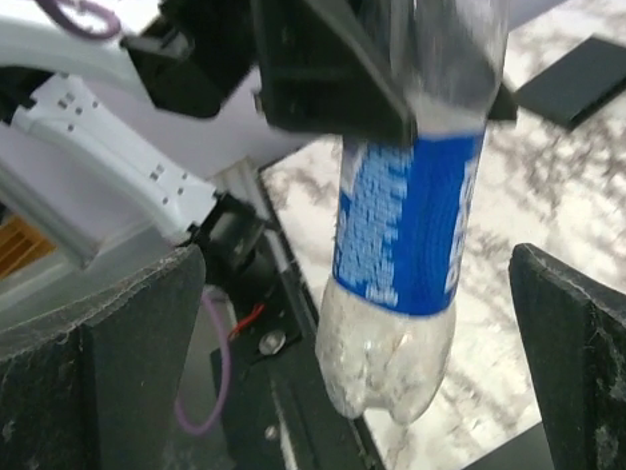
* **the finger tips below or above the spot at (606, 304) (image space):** above
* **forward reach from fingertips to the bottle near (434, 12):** 2.5 inches
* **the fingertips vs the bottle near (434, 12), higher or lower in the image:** lower
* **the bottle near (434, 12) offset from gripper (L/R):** right 1.0 inches
